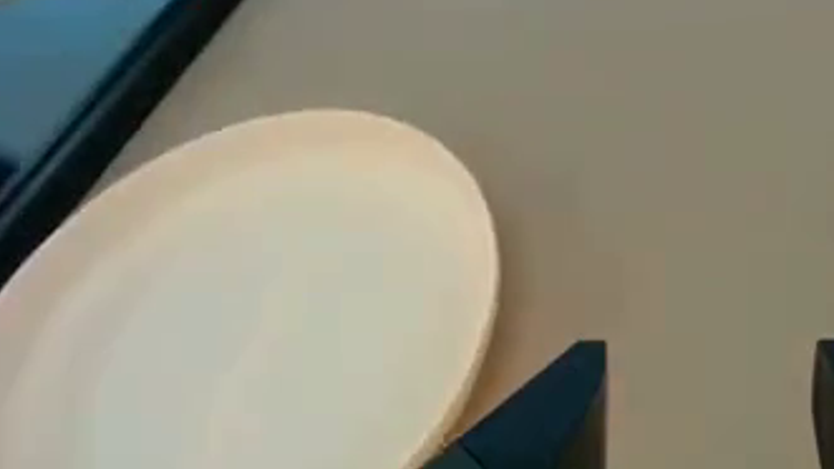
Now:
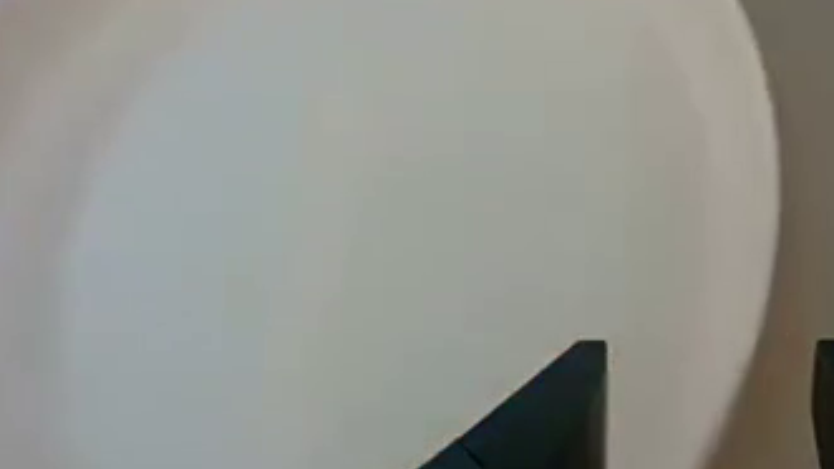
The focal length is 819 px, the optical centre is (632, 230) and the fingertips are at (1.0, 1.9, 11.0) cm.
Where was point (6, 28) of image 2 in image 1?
[72, 243]
